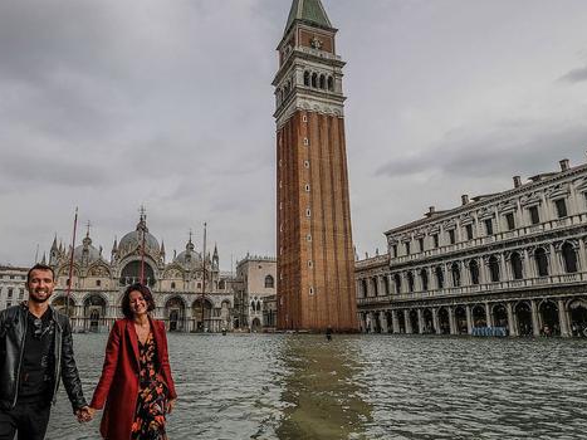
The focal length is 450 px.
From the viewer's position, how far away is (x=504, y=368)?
11.9 metres

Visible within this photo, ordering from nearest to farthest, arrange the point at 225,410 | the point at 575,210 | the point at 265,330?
the point at 225,410, the point at 575,210, the point at 265,330

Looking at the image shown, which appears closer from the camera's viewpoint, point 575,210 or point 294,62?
point 575,210

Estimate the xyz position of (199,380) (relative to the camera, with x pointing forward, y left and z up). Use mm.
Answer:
(9521, 2065, -3486)

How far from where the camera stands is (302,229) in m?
47.5

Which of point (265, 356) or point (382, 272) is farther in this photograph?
point (382, 272)

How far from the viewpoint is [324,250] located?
48.0m

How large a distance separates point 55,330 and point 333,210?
153 ft

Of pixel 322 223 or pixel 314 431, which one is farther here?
pixel 322 223

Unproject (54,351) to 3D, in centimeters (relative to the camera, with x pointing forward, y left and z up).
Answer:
(337, 190, -104)

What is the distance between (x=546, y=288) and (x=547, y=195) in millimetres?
6598

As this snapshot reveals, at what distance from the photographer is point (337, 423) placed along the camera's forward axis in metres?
5.44

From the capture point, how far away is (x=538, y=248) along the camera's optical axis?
114 feet

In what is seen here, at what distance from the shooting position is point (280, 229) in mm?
52893

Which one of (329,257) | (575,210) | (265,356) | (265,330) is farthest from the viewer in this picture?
(265,330)

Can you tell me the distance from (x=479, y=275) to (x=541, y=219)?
681cm

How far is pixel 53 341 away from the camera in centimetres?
341

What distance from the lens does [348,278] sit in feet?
158

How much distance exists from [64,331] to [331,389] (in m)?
5.73

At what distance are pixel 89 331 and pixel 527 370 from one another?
59349mm

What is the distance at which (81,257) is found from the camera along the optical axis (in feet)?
236

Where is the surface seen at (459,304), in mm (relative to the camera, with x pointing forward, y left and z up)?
(40564, -14143, -7399)

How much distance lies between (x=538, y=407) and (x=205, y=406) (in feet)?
15.5
